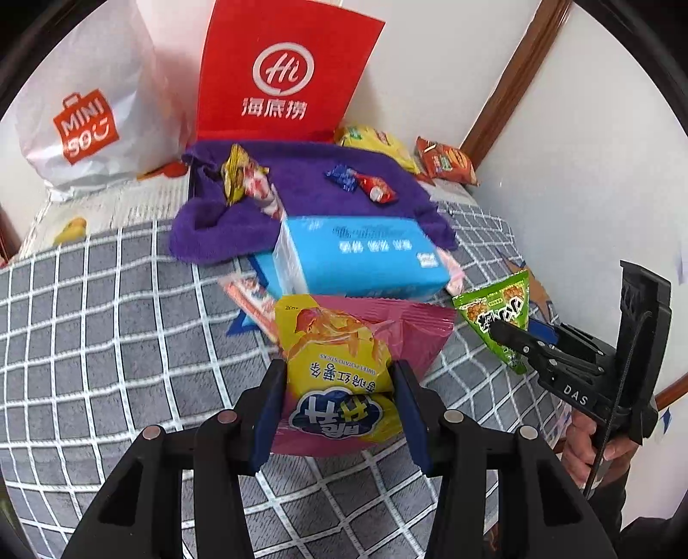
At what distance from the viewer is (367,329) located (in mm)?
119

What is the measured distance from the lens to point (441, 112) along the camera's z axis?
0.508 meters

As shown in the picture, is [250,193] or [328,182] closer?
[250,193]

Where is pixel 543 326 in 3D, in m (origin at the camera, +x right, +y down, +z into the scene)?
(0.191, 0.026, 0.192)

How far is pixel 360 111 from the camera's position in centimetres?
45.6

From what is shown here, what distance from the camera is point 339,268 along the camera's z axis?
8.10 inches

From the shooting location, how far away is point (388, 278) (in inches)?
8.61

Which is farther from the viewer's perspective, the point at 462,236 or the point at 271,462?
the point at 462,236

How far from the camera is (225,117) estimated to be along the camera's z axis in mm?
286

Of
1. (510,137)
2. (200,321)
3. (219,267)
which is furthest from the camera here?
(510,137)

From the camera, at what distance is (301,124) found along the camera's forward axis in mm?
337

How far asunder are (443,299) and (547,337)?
0.143 m

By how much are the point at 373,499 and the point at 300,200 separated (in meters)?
0.335

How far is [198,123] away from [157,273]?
23.8 cm

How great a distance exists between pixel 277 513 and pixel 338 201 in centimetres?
35.6

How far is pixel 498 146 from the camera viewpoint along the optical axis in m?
0.555

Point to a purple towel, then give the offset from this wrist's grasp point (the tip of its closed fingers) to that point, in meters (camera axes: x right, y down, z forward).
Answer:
(301,188), offset (-0.051, -0.185, 0.208)

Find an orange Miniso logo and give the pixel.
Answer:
(86,124)

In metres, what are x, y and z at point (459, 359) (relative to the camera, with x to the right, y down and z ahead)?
(0.133, 0.067, 0.266)
